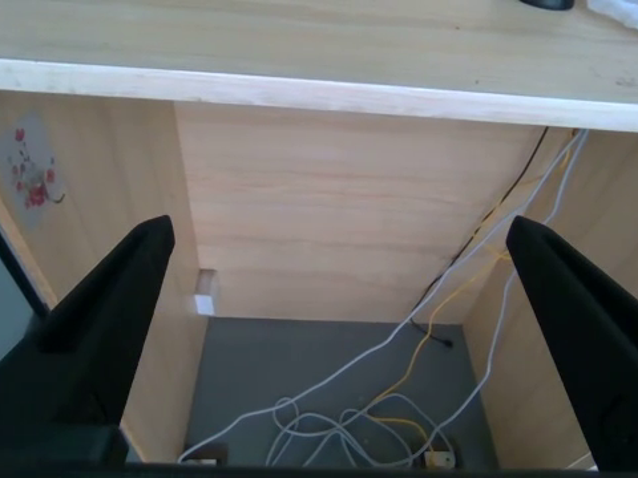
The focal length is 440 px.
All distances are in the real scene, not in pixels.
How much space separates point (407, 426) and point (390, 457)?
8.7cm

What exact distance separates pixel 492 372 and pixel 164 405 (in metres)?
0.79

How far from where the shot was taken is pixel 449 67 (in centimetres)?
28.5

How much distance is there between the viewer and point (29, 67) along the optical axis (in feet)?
0.80

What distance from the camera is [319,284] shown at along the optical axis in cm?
116.9

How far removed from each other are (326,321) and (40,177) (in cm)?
95.2

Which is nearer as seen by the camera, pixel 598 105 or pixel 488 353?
pixel 598 105

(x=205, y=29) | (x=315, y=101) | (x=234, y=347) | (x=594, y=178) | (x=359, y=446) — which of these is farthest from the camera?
(x=234, y=347)

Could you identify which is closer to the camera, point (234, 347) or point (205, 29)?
point (205, 29)

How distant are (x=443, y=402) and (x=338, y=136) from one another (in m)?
0.75

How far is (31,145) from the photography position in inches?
14.89

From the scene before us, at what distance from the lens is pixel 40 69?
24.5 cm

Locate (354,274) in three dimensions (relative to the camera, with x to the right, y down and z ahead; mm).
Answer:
(91, 94, 1141)

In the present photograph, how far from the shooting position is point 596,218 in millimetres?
790

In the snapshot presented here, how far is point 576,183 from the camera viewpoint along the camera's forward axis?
0.84m

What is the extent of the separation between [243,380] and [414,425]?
45.0cm

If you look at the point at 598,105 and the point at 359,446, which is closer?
the point at 598,105

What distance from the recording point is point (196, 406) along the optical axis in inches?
42.27

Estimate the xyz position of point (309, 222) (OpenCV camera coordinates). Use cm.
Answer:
(-2.3, -3.6, 100.6)

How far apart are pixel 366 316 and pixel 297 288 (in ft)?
0.78

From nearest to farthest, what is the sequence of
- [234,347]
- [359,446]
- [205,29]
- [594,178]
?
[205,29] → [594,178] → [359,446] → [234,347]

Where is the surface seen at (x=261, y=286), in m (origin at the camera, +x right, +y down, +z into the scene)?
(-0.155, 0.129, 1.166)

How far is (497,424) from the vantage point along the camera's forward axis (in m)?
1.09
